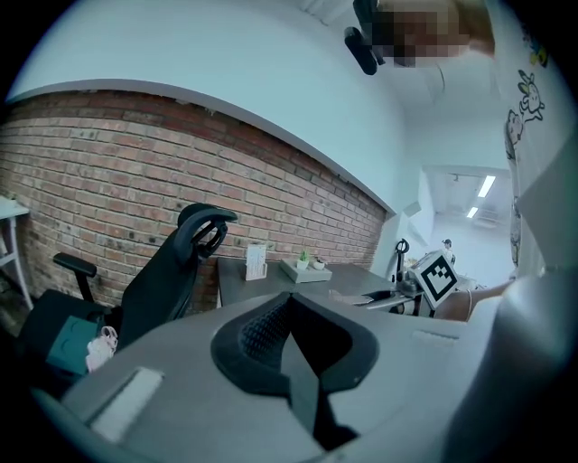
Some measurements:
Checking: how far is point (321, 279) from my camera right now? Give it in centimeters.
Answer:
Roughly 68.7 centimeters.
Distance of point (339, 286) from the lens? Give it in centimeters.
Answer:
Roughly 67.6 centimeters.
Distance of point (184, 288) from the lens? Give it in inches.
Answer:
Roughly 7.2 inches.
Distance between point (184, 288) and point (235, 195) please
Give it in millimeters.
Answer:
Roughly 513 millimeters.
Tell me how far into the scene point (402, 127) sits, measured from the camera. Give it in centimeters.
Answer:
Roughly 119.6 centimeters.
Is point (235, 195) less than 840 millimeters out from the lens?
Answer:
Yes.
